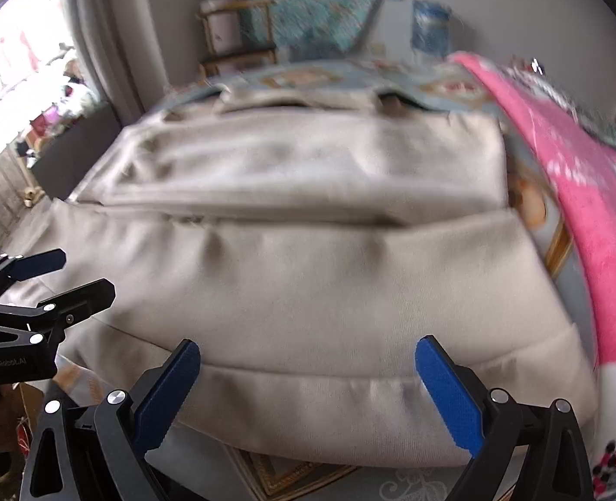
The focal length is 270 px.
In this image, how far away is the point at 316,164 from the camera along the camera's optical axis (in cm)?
21.3

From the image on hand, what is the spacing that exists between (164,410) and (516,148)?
0.37 metres

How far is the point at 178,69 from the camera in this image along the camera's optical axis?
126.4 cm

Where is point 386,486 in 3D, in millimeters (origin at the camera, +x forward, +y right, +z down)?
(85, 38, 111)

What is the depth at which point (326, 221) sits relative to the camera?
0.17 m

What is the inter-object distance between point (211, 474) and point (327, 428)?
0.235ft

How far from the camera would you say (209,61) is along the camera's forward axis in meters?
1.03

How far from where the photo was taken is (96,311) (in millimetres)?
115

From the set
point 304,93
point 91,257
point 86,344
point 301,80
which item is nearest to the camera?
point 86,344

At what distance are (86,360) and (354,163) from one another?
0.776 feet

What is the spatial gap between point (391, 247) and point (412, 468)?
125 millimetres

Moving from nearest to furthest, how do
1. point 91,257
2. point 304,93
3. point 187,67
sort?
point 91,257, point 304,93, point 187,67

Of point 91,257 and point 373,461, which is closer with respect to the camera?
point 373,461

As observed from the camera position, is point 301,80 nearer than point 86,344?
No

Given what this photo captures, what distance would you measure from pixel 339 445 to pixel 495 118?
13.41 inches

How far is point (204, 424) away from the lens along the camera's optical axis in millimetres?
96

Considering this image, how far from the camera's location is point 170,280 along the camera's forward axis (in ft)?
0.49

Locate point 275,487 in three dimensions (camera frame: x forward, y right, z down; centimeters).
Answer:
(9.0, -1.6, 11.4)

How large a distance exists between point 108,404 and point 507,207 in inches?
9.67

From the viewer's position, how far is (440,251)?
14.4cm

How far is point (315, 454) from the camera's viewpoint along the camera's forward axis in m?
0.09

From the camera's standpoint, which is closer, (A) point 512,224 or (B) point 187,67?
(A) point 512,224

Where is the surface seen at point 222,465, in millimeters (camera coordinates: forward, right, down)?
(97, -43, 107)
